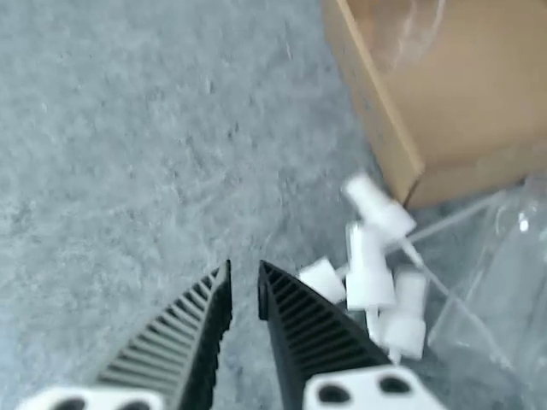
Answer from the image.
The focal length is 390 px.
Operator: Find any spray tops and give the pixel.
Robot: (369, 274)
Operator: Point (273, 274) closer than 6 centimetres to the lens? (yes/no)
Robot: No.
Operator: Depth estimate for point (223, 103), please. A rough figure will do. Don't use digits.
Robot: Twenty-eight centimetres.
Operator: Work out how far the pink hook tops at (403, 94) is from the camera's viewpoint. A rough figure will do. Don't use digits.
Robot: Can't see any pink hook tops.
